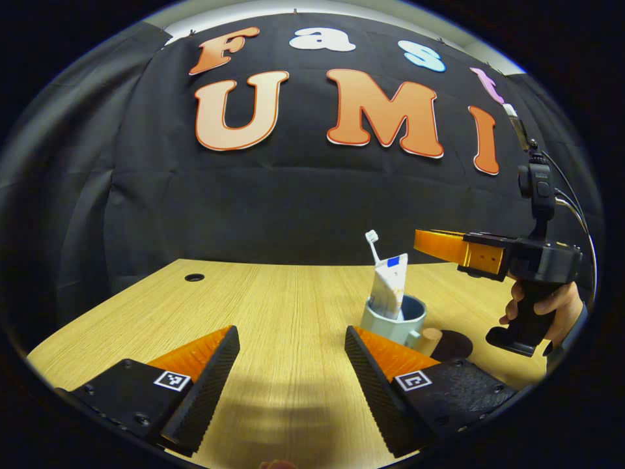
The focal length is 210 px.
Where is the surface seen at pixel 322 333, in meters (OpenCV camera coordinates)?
(0.022, 0.192, 0.322)

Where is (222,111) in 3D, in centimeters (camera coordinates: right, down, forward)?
(-27.4, -45.5, 51.5)

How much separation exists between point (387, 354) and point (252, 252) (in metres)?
0.590

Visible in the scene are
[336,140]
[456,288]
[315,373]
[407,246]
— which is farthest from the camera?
[407,246]

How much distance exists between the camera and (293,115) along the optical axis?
529 millimetres

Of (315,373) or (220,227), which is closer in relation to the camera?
(315,373)

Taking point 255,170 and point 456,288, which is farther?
point 255,170

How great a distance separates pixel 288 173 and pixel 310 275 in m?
0.336

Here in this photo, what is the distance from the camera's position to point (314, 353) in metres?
0.270

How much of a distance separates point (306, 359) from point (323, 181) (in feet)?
1.659

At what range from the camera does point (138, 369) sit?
5.0 cm

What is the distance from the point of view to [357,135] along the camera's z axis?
0.547 metres

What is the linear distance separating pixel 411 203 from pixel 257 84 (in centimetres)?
66.0

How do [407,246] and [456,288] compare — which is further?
[407,246]

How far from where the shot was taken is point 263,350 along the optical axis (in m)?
0.267

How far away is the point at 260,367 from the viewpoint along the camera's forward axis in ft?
0.754

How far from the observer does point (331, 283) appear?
529 mm

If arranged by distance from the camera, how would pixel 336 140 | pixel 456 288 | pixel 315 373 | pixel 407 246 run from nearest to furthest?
pixel 315 373
pixel 456 288
pixel 336 140
pixel 407 246

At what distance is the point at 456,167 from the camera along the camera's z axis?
0.554 m

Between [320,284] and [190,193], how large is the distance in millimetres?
518

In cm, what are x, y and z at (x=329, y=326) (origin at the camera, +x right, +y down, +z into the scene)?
(3.4, 18.7, 34.5)

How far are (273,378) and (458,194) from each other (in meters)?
0.768

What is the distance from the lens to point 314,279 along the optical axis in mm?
546
